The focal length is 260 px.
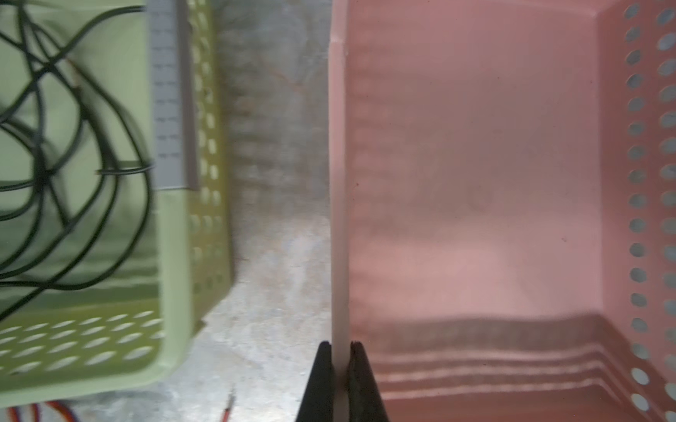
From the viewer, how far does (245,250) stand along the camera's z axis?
17.9 centimetres

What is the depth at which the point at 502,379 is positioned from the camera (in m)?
0.178

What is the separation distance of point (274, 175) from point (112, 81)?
0.404ft

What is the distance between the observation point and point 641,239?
16.3 cm

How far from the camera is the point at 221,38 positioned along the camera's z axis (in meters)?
0.181

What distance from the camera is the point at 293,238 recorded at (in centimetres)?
18.1

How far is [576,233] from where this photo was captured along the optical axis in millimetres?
184

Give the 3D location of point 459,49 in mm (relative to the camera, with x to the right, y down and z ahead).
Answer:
(84, -104, 179)

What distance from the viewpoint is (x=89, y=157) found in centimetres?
17.2

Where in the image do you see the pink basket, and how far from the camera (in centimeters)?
[482,181], 17.9 centimeters

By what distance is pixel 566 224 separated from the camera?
18.4cm

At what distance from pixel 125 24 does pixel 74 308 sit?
0.584 feet

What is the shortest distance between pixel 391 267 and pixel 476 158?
3.58 inches

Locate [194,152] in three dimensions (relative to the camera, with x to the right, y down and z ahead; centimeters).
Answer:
(-6.2, -2.4, 11.1)

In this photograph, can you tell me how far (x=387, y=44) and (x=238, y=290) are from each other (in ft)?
0.608

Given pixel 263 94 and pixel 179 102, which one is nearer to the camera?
pixel 179 102

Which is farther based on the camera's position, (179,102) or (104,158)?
(104,158)

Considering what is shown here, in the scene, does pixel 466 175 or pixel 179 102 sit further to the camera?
pixel 466 175
